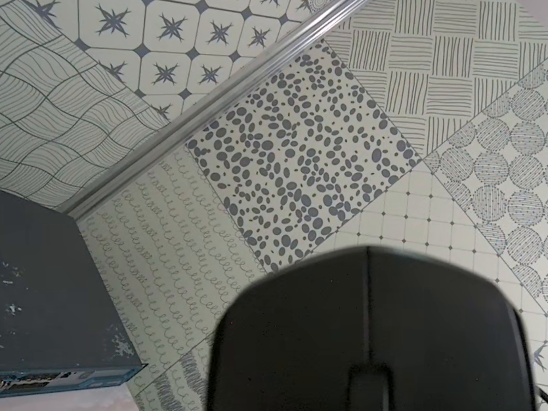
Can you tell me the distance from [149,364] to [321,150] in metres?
0.466

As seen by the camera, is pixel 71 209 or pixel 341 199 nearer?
pixel 341 199

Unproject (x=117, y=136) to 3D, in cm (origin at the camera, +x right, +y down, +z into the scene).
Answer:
(-26.3, -11.4, 87.3)

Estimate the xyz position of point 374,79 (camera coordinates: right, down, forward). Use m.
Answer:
(0.196, -0.226, 0.825)

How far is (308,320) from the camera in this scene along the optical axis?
0.077 meters

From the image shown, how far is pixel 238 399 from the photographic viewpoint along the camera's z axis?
79mm

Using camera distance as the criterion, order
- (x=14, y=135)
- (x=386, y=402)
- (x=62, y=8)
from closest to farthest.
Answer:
(x=386, y=402)
(x=62, y=8)
(x=14, y=135)

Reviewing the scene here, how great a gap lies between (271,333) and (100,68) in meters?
0.729

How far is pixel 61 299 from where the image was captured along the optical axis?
695 millimetres

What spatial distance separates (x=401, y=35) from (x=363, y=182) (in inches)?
11.37

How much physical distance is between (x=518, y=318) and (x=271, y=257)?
2.456 feet

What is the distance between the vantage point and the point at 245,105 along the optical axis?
906 mm

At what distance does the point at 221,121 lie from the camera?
0.916 meters

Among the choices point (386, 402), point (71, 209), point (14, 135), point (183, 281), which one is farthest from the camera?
point (71, 209)

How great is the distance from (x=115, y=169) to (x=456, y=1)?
2.369 ft

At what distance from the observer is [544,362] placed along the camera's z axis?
623mm

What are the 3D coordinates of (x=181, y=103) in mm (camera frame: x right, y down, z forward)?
(-159, -177, 884)

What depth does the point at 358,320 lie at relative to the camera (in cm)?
7.4

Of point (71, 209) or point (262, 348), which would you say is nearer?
point (262, 348)

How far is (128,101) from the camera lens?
0.815 m

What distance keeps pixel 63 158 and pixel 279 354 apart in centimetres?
84.6

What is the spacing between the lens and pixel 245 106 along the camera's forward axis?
0.905m

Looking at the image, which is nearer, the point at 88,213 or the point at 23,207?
the point at 23,207
